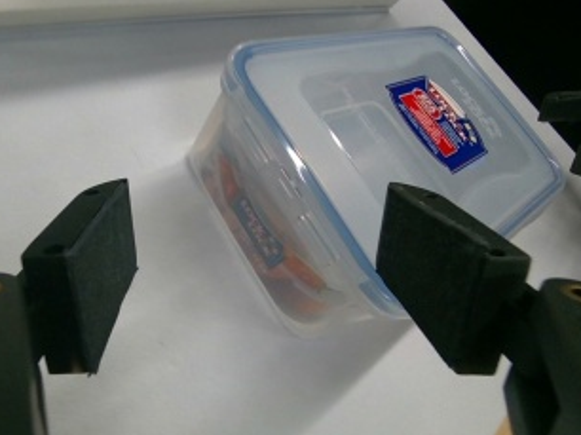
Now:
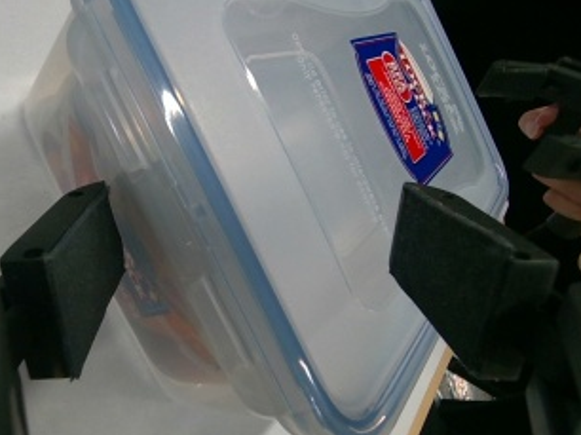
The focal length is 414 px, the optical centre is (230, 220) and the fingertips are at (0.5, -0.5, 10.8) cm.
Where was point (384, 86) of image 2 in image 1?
[415, 110]
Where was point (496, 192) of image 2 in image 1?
[550, 180]
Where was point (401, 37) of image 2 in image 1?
[431, 77]
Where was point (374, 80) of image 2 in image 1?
[407, 108]
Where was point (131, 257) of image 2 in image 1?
[260, 227]
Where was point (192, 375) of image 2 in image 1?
[307, 306]
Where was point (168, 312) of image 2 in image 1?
[285, 258]
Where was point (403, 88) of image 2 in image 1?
[433, 110]
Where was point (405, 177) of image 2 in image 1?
[437, 167]
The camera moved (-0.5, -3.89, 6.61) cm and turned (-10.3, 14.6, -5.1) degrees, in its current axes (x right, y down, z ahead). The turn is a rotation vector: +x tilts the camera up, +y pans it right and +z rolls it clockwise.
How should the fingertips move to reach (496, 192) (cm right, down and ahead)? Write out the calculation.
In image 1: (550, 180)
Lens distortion: small
With the camera's turn undone = (550, 180) rotated by (10.3, -14.6, 5.1) degrees = (417, 135)
Disparity in x = 417 - 496 = -79 px
Pixels from centre = 417 - 230 = 187 px
Depth = (focal length × move right - pixels from centre × move ahead) / disparity = (414 × (-0.5) - 187 × 6.61) / (-79) = (-207 - 1236.07) / (-79) = -1443.07 / (-79) = 18.3 cm
Right of the camera ≈ 11.9 cm
Down from the camera ≈ -1.3 cm
Offset = (right, down, depth) - fingertips = (11.9, -1.3, 18.3) - (0.5, -0.5, 10.8) = (11.4, -0.8, 7.5) cm
Is that point where the fingertips would close? no
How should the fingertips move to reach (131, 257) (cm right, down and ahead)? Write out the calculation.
In image 1: (260, 227)
Lens distortion: small
With the camera's turn undone = (260, 227) rotated by (10.3, -14.6, 5.1) degrees = (156, 149)
Disparity in y = 149 - 257 = -108 px
Pixels from centre = 149 - 220 = -71 px
Depth = (focal length × move down - pixels from centre × move ahead) / disparity = (414 × (-3.89) - (-71) × 6.61) / (-108) = (-1610.46 - (-469.31)) / (-108) = -1141.15 / (-108) = 10.6 cm
Right of the camera = (x - centre x) × depth / focal length = (131 - 230) × 10.6 / 414 = -2.5 cm
Down from the camera = (y - centre y) × depth / focal length = (257 - 220) × 10.6 / 414 = 0.9 cm
Offset = (right, down, depth) - fingertips = (-2.5, 0.9, 10.6) - (0.5, -0.5, 10.8) = (-3.0, 1.4, -0.2) cm
Is that point where the fingertips would close? maybe
